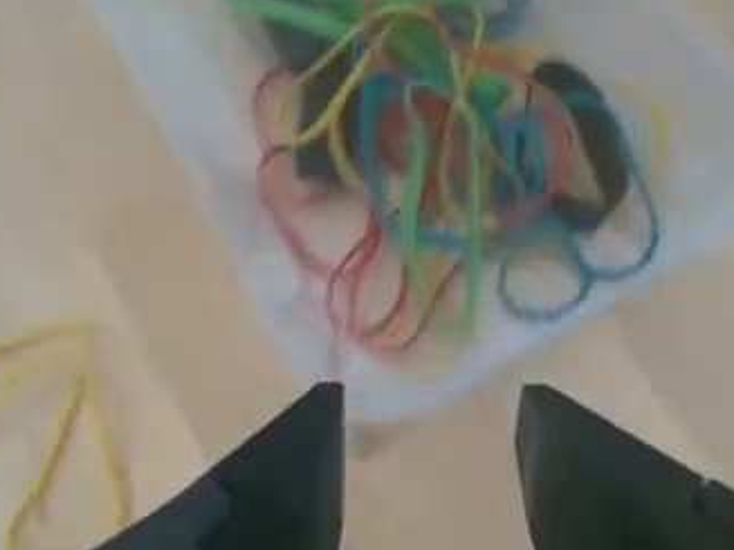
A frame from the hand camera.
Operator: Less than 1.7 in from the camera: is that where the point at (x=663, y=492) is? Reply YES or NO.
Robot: NO.
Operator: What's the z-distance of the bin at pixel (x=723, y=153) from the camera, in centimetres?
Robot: 24.8 cm.
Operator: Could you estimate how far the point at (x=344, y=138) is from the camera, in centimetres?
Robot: 24.6 cm.
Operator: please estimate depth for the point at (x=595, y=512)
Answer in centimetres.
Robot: 7.8 cm.
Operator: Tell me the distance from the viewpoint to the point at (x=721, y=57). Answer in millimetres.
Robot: 255 mm.
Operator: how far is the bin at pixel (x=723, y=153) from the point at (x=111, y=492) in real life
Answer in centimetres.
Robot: 24.4 cm.
